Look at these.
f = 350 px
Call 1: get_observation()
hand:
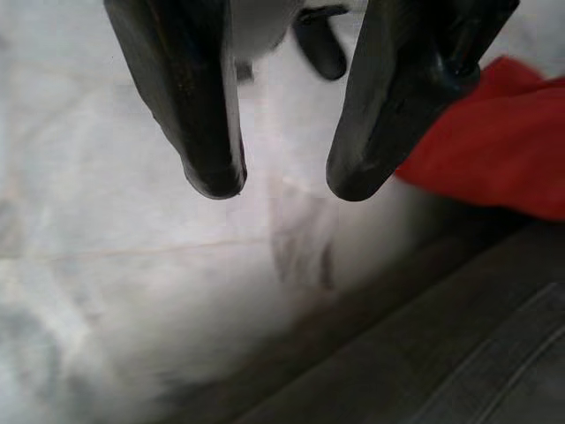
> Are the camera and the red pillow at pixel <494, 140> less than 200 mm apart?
No
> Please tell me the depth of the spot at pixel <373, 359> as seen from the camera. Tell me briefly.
Somewhere near 416 mm.
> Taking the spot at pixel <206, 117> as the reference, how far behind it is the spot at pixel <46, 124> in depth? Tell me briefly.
Depth difference is 476 mm.
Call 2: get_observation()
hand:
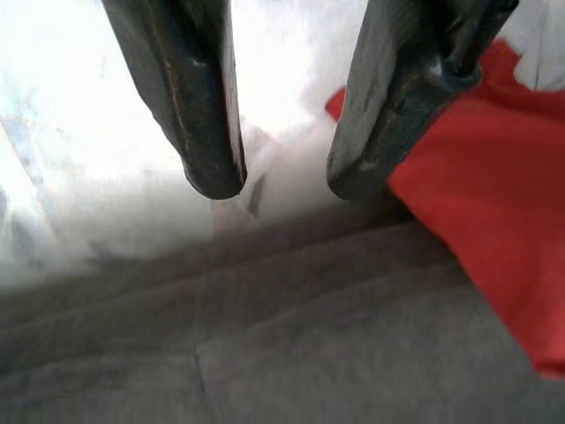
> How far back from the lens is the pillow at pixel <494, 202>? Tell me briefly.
321 mm.
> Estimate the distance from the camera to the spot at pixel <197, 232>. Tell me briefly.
Roughly 785 mm.
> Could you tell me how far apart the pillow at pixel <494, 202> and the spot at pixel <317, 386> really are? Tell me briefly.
My estimate is 272 mm.
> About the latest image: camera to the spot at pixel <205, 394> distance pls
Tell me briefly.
411 mm.
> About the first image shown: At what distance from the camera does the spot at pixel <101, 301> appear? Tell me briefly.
592 mm, roughly.
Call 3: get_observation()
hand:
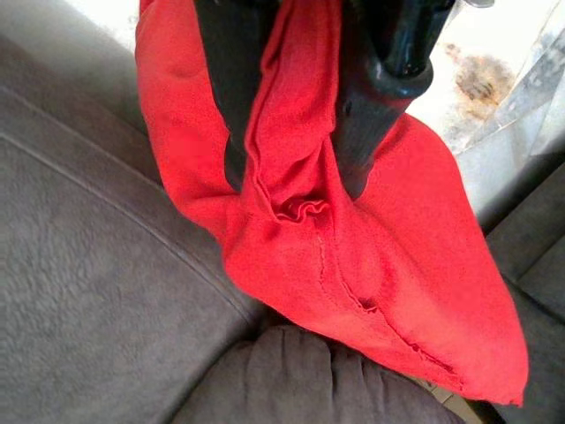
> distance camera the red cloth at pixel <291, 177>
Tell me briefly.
63 mm from the camera.
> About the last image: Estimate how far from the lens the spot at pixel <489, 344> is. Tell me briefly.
Looks like 145 mm.
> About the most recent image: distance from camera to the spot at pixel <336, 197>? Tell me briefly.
I'd say 67 mm.
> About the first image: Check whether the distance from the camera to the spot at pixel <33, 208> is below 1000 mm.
Yes
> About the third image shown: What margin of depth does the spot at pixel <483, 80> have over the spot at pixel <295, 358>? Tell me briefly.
Something like 538 mm.
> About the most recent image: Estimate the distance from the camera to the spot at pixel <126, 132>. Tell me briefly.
248 mm.
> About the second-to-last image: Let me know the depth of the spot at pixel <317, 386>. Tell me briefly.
It's roughly 395 mm from the lens.
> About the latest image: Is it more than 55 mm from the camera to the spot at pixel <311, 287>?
Yes
